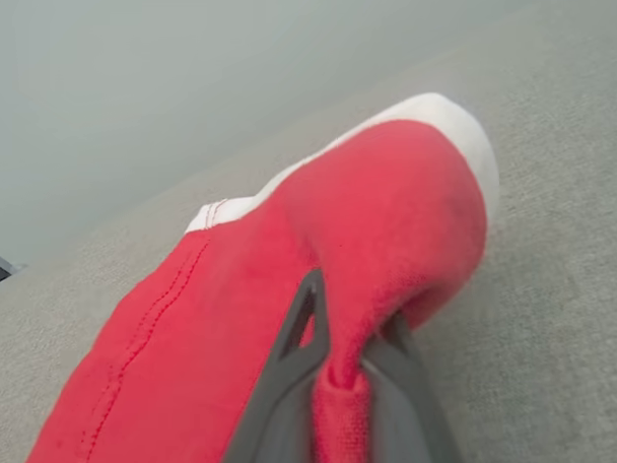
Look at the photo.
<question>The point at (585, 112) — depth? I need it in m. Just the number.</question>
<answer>0.191</answer>
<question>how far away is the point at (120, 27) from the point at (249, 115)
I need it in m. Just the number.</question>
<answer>0.179</answer>
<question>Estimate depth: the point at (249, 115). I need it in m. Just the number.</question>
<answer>0.666</answer>
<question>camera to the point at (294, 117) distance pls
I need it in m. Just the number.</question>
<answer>0.661</answer>
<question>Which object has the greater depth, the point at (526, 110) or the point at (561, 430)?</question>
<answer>point at (526, 110)</answer>
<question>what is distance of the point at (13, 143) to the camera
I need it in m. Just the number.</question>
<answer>0.716</answer>
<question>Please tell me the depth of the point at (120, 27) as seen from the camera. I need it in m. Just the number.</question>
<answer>0.597</answer>
